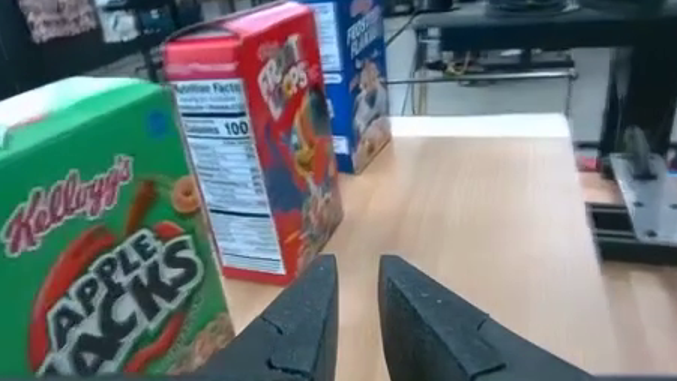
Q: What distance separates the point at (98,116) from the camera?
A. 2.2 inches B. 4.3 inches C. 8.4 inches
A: B.
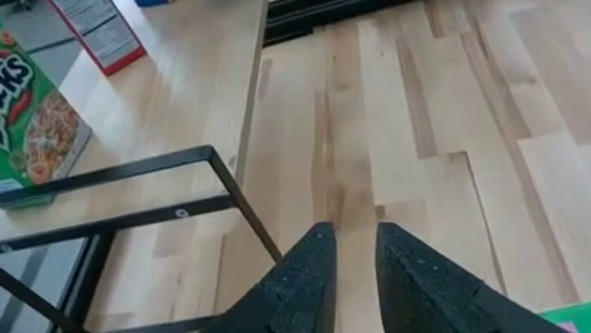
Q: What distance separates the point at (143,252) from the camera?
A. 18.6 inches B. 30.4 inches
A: A.
